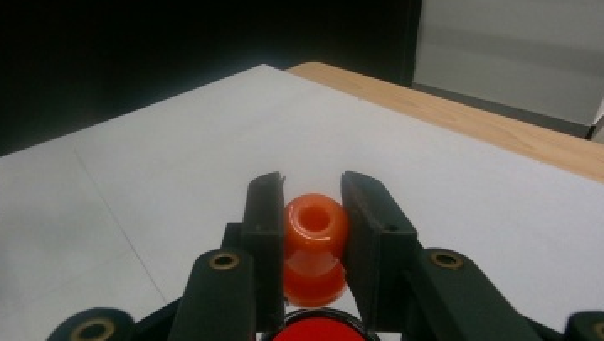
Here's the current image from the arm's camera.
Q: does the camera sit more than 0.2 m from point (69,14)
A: Yes.
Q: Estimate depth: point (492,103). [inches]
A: Close to 60.8 in.
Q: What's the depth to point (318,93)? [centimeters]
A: The depth is 46.0 cm.
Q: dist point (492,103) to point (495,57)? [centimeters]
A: Roughly 18.0 cm in a straight line.
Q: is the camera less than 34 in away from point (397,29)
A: No.
